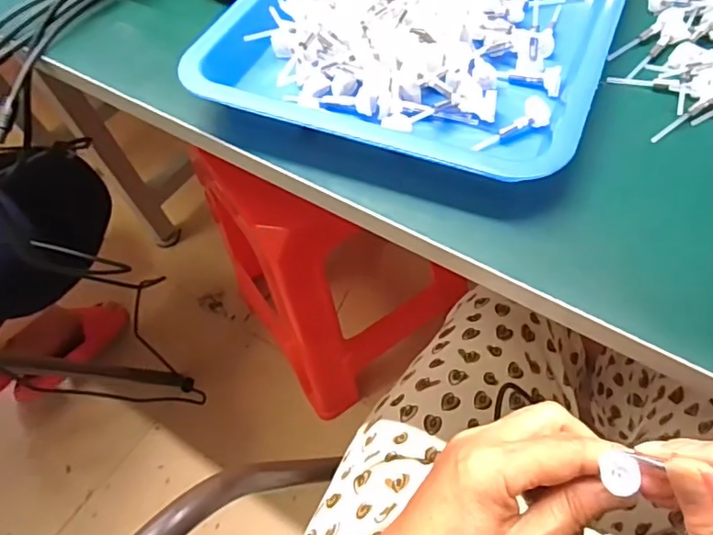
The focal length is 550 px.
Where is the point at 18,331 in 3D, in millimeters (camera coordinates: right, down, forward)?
(-563, 105, 1046)

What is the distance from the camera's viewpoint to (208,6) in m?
0.479

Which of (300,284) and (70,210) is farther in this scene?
(70,210)

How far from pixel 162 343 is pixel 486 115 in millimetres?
1166

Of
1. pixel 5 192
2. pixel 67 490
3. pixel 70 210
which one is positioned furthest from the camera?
pixel 67 490

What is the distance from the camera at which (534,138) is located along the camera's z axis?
13.41 inches

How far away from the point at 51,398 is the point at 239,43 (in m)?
0.969

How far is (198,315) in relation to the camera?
1388 millimetres

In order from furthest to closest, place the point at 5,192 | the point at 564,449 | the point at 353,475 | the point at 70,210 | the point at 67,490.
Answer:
the point at 67,490 > the point at 70,210 > the point at 5,192 > the point at 353,475 > the point at 564,449

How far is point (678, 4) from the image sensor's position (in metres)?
0.376

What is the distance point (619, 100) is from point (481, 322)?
26.8cm

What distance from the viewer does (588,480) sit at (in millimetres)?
246

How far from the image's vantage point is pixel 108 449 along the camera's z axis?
42.90 inches

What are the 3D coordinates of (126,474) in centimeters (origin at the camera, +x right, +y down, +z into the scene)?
(-38.9, 35.8, 105.3)

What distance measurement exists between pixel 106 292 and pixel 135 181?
23.8 cm

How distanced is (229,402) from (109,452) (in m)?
0.211

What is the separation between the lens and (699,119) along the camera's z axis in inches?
13.18

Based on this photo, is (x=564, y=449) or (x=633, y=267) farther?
(x=633, y=267)

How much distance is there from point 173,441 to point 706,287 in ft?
3.248

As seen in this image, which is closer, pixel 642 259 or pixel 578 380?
pixel 642 259

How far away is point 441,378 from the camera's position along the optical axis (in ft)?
1.660

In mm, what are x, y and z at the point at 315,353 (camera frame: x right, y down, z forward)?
(-58, 132, 889)

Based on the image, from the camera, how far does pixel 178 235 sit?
1.312 m
